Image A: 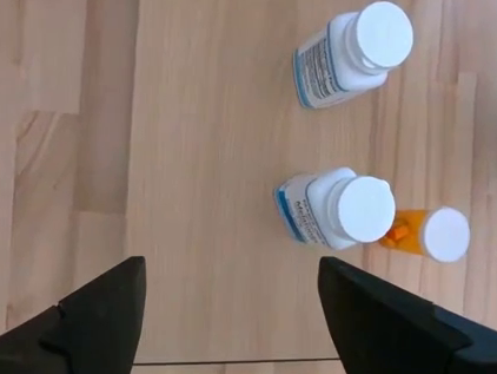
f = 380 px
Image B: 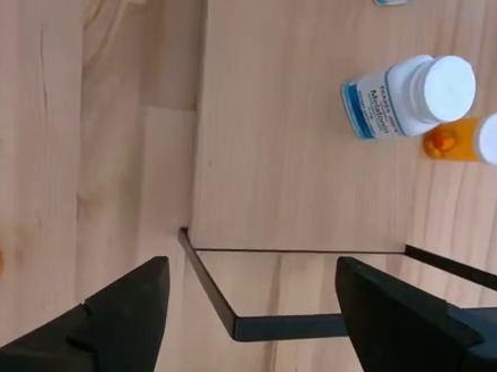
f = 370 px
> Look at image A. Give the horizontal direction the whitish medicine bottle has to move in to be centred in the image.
left
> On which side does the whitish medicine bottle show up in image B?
right
